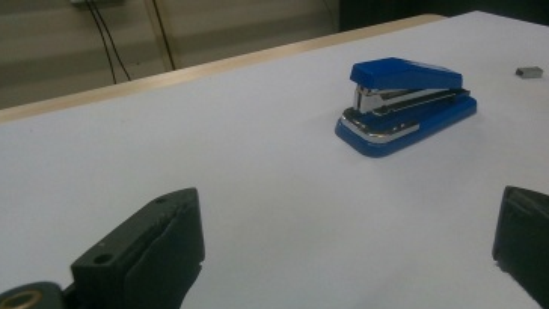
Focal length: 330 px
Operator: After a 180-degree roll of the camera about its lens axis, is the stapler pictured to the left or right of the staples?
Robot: Right.
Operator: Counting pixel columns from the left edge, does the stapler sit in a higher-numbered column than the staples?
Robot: No.
